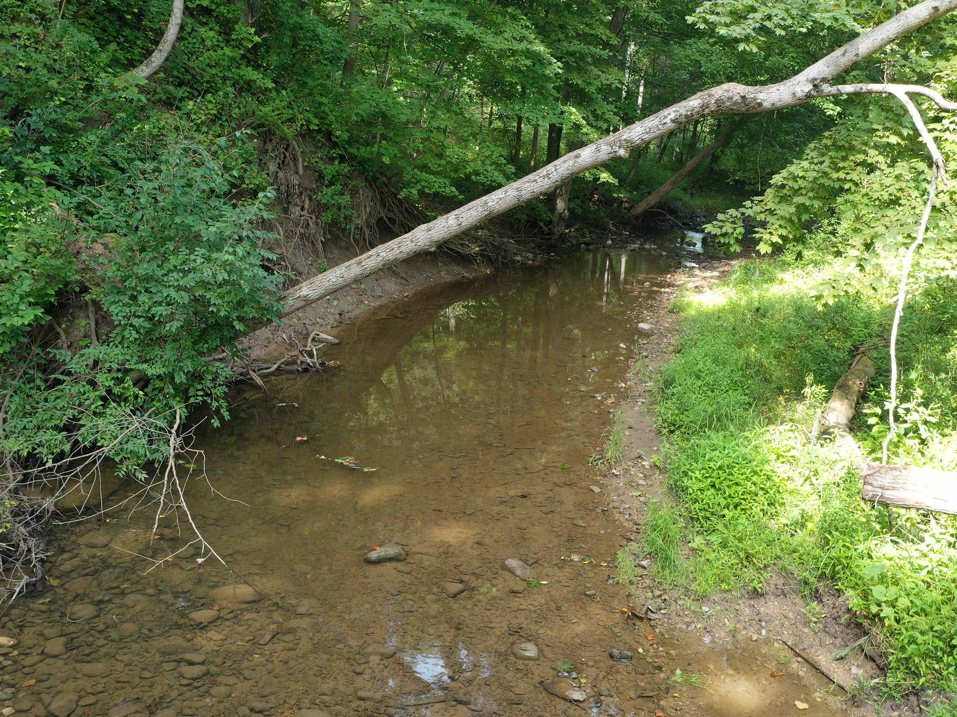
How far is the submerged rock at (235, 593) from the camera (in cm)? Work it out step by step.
Edges: (208, 596), (258, 592)
Actual size ≈ 36.8 cm
Size in pixels = √((258 - 208)² + (596 - 592)²) = 50 px
Focal length ≈ 610 px
Distance = focal length × actual size / size in pixels = 610 × 36.8 / 50 = 449.0 cm
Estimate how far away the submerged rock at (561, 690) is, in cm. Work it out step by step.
Edges: (543, 681), (585, 699)
Actual size ≈ 28.5 cm
Size in pixels = √((585 - 543)² + (699 - 681)²) = 46 px
Distance = focal length × actual size / size in pixels = 610 × 28.5 / 46 = 377.9 cm
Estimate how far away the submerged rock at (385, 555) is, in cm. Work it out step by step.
Edges: (363, 559), (406, 554)
Actual size ≈ 34.8 cm
Size in pixels = √((406 - 363)² + (559 - 554)²) = 43 px
Distance = focal length × actual size / size in pixels = 610 × 34.8 / 43 = 493.7 cm
